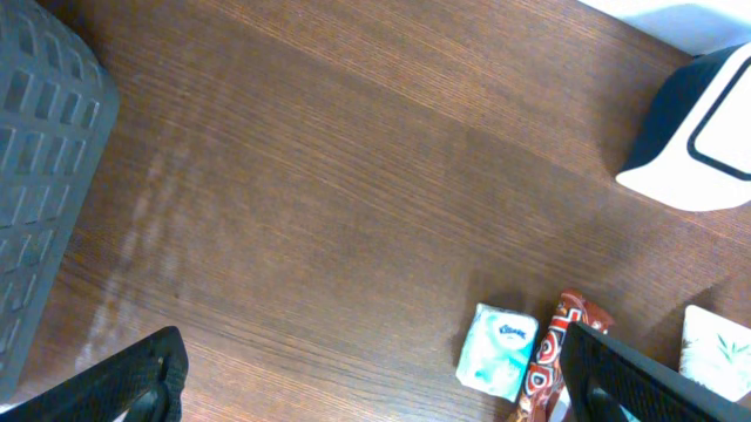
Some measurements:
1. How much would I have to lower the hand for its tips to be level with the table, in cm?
25.7
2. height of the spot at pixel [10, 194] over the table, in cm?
10.3
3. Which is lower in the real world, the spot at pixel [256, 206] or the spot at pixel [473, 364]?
spot at pixel [256, 206]
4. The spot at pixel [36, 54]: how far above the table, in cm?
11.4
